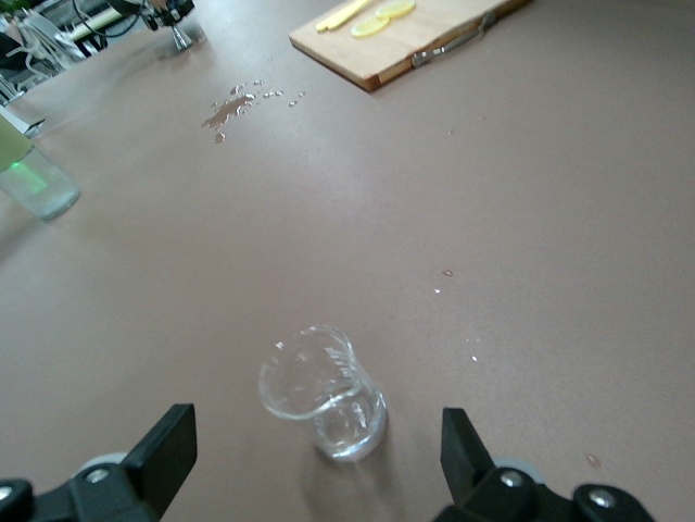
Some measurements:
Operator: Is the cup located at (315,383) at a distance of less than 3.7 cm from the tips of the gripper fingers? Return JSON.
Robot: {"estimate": false}
